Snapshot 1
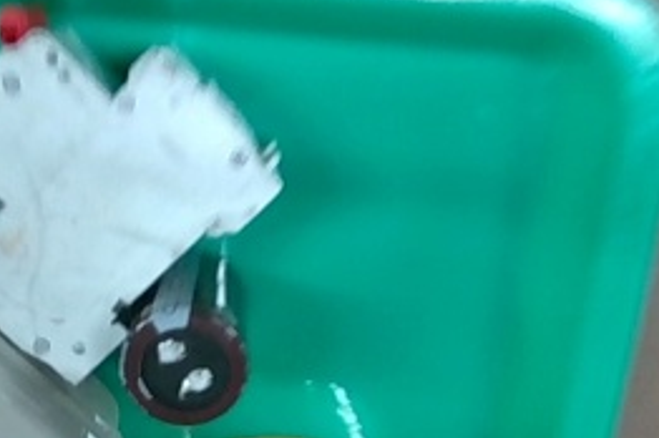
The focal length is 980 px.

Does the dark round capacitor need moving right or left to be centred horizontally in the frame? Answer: right
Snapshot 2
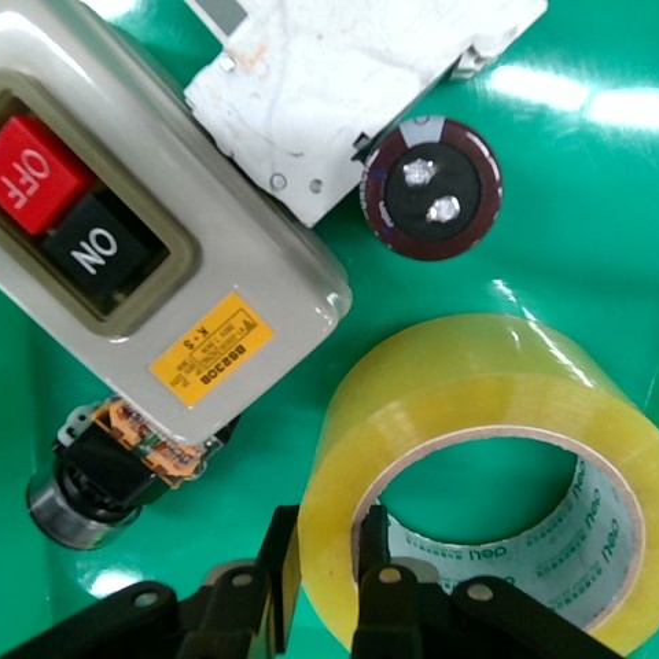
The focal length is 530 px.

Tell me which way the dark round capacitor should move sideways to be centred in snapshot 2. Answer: left
